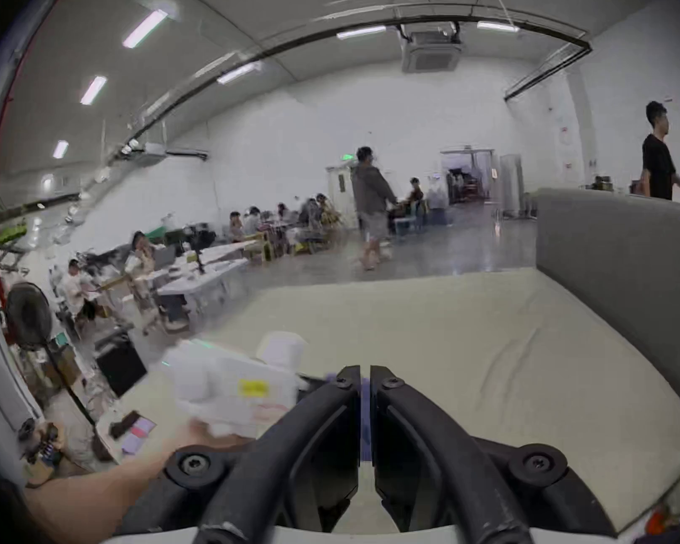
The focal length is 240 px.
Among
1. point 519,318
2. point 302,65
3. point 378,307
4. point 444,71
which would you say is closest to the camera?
point 519,318

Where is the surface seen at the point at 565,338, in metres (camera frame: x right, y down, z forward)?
(0.803, 0.253, 0.574)

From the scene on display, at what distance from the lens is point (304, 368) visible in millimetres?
821

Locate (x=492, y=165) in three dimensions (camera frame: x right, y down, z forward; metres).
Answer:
(4.605, -3.283, 5.799)

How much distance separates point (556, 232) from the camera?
2.950 feet

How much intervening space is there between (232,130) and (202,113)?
1.433 metres

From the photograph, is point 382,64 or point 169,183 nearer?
point 382,64

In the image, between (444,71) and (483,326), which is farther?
(444,71)

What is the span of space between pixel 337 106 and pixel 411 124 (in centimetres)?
235.0

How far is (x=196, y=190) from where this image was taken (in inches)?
324.03

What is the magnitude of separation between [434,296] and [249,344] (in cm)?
94.3

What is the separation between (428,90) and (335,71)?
2.963 metres

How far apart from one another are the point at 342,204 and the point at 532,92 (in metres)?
7.576

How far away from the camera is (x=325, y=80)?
594.0 centimetres

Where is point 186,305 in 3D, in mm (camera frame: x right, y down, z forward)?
(-1948, 431, 2624)

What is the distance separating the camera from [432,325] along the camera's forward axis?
0.921 m

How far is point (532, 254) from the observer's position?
2758mm

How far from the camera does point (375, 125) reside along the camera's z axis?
6.170 metres

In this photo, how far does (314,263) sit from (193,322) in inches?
92.29

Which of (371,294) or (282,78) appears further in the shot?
(282,78)

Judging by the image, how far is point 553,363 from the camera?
20.06 inches

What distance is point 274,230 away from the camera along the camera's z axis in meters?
5.391

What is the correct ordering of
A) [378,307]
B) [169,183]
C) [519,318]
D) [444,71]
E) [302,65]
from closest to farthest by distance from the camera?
[519,318], [378,307], [444,71], [302,65], [169,183]
